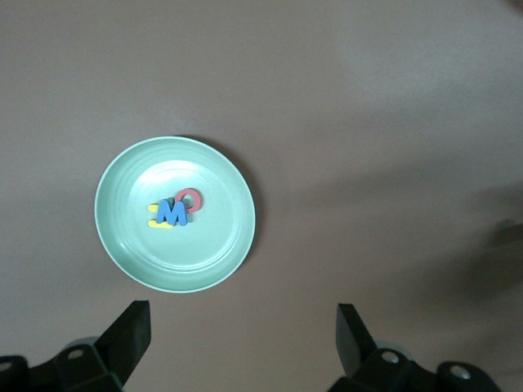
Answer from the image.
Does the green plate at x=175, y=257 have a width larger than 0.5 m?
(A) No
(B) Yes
(A)
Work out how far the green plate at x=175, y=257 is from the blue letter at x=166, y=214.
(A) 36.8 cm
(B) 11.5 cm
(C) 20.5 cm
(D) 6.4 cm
(D)
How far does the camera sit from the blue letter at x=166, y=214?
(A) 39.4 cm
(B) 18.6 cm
(A)
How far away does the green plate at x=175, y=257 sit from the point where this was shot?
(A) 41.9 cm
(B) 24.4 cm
(A)
